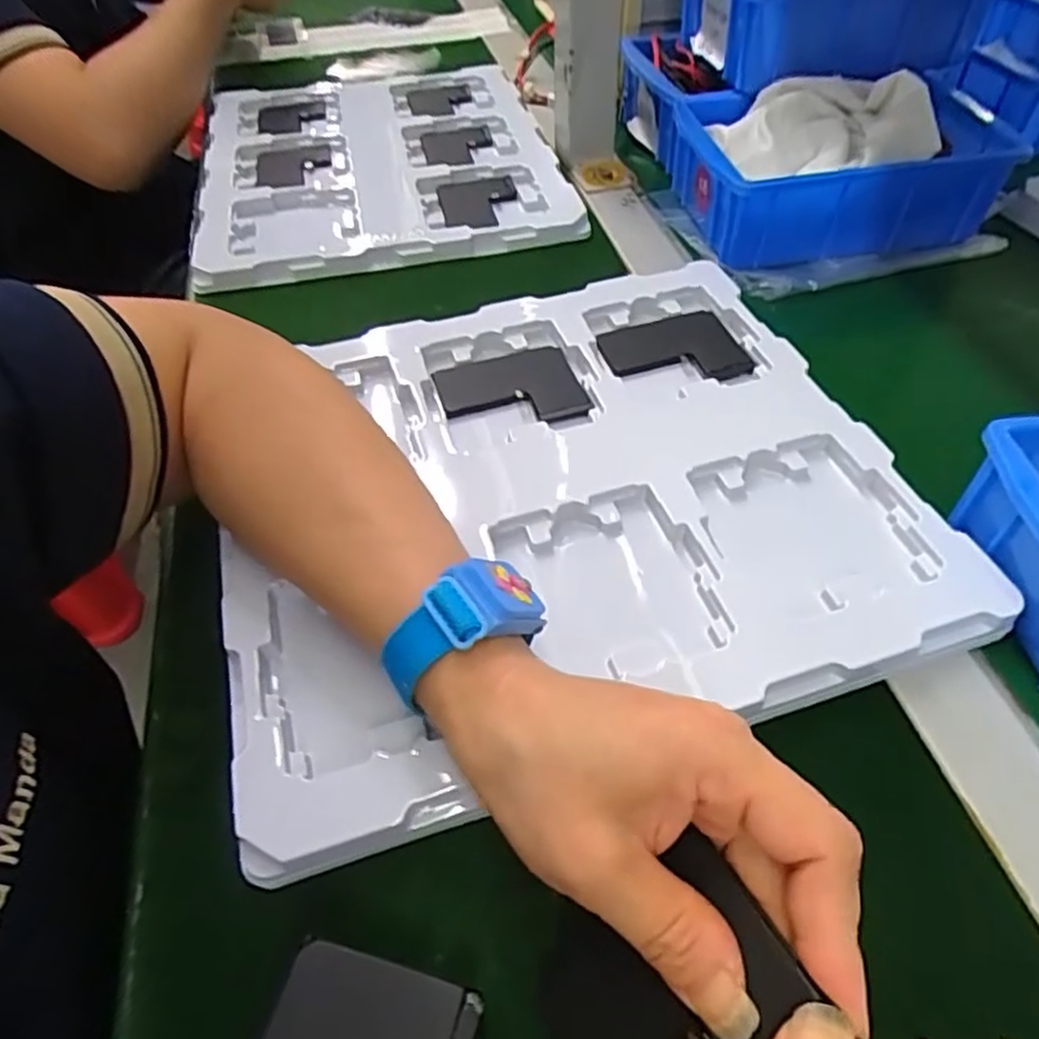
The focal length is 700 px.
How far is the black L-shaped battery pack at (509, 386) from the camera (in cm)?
39.3
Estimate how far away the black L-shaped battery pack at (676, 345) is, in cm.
41.8
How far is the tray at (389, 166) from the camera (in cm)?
59.3
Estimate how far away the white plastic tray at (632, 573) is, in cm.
34.5
